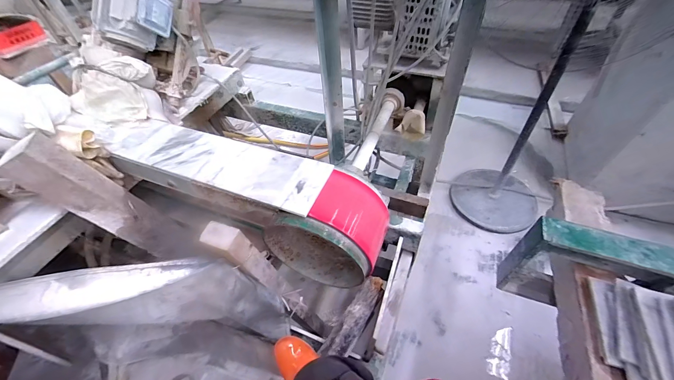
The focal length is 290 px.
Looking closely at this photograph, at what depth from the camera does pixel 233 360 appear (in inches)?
43.98

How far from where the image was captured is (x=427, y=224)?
1.367m

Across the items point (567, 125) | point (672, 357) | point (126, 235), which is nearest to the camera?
point (672, 357)

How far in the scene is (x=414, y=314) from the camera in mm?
1179

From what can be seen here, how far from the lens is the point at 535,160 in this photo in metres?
1.729

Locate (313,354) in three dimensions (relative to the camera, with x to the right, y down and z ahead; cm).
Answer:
(-6.1, 42.4, 74.9)

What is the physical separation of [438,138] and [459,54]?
0.860 ft

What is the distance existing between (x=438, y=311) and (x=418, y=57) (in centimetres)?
100.1

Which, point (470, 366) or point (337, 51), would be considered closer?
point (337, 51)

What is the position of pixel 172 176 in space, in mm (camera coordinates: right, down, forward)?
(-389, -33, 688)

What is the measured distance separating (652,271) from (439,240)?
0.818 metres

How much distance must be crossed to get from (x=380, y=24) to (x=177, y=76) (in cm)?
69.8

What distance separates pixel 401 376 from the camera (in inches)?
39.39

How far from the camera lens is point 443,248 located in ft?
4.330

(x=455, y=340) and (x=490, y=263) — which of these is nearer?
(x=455, y=340)

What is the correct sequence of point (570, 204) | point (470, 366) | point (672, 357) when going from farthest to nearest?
point (470, 366), point (570, 204), point (672, 357)

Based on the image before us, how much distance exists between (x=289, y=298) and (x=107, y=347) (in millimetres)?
842

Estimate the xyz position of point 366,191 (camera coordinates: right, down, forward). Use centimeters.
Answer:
(6.9, 0.2, 67.1)

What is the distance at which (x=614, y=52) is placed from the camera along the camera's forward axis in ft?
4.238

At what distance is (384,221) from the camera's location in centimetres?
70.2

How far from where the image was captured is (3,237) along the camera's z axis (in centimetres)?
67.5

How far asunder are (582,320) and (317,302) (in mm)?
896

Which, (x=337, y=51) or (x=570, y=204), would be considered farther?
(x=337, y=51)
